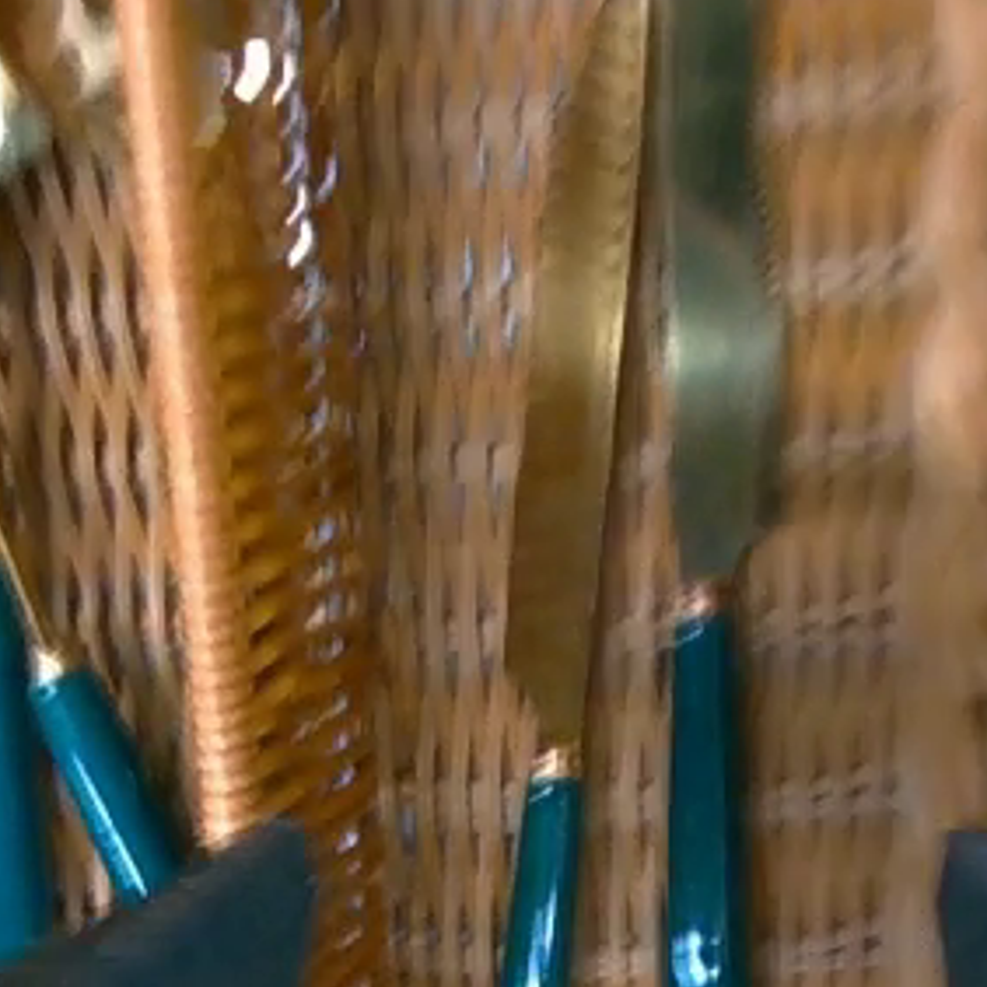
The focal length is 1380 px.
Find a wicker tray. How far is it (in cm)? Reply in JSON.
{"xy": [257, 323], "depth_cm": 17.6}
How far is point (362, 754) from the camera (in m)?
0.219
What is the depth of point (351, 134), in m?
0.196
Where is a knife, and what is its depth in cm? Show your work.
Pixel: (589, 218)
Edges: (507, 587), (598, 595)
Span in pixels = sqrt((598 - 507)^2 + (595 - 587)^2) = 91 px
Real span: about 1.4 cm
Depth = focal length * real span / span in pixels = 1380 * 1.4 / 91 = 21.2 cm
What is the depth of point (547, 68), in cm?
19.2
